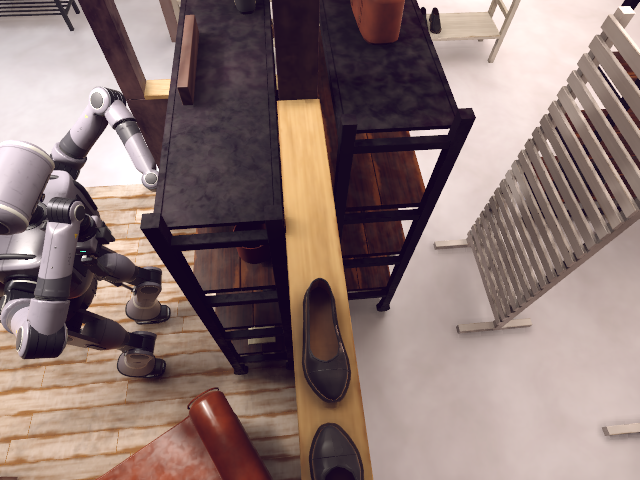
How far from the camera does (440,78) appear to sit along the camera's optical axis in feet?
4.140

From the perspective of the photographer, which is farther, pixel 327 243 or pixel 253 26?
pixel 253 26

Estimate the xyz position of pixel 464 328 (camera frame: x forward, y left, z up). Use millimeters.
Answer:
(2269, -802, -491)

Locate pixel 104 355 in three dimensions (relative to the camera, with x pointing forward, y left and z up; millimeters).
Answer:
(2181, 1150, -617)

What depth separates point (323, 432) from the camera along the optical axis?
27.92 inches

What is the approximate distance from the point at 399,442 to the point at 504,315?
83.8 cm

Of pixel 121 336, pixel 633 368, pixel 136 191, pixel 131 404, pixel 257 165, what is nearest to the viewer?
pixel 257 165

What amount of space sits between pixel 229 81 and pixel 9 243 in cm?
77.0

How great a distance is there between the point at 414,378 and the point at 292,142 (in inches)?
62.03

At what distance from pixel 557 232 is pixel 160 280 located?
1761mm

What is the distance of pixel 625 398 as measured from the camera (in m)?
2.140

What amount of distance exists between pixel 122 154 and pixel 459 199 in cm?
237.2

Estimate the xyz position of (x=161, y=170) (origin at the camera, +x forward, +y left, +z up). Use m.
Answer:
(1.049, 0.407, 0.178)

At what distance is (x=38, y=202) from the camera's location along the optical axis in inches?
42.66

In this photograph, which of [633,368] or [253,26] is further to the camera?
[633,368]

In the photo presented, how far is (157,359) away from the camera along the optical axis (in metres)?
2.131

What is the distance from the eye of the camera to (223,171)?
1.052 meters

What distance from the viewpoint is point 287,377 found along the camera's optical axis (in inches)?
84.57

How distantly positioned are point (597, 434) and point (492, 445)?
1.787 feet

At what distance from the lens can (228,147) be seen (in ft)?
3.590

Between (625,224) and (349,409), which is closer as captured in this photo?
(349,409)

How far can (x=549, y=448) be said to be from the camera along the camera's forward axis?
2.011 m

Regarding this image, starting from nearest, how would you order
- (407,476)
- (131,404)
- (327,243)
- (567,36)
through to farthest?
1. (327,243)
2. (407,476)
3. (131,404)
4. (567,36)
